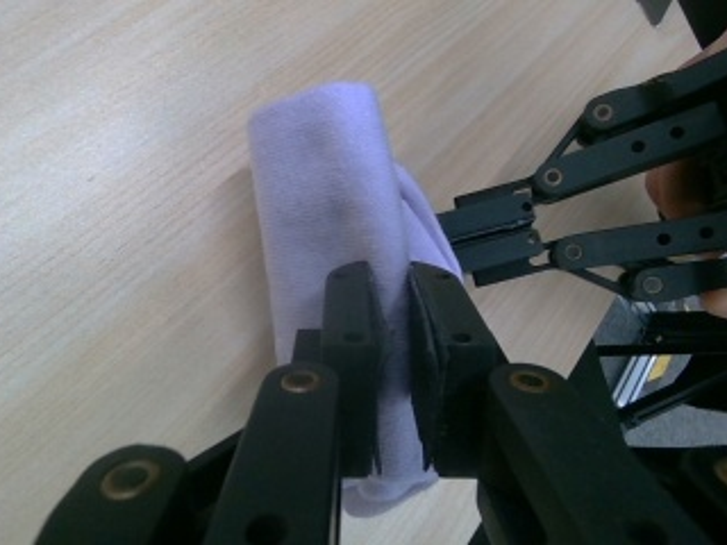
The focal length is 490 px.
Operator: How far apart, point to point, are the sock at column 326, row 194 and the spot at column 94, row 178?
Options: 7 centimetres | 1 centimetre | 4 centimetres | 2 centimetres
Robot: 7 centimetres
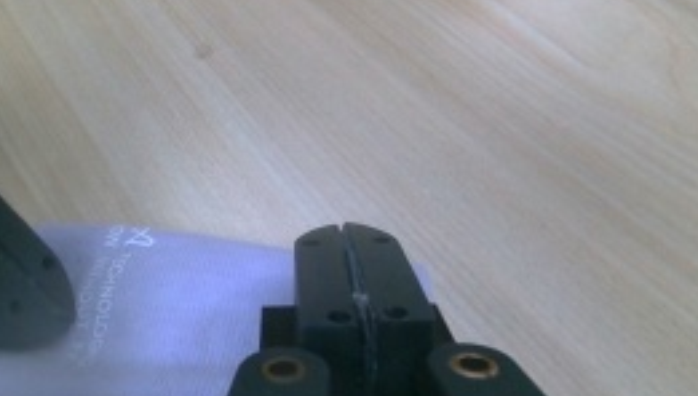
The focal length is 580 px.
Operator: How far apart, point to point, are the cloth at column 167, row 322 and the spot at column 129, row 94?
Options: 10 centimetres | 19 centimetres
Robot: 10 centimetres
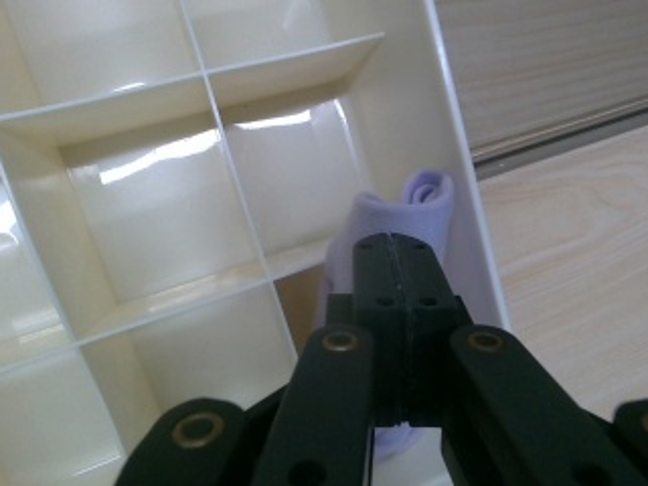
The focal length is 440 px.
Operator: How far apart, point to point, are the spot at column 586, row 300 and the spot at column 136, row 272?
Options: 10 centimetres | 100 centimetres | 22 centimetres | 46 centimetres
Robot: 22 centimetres
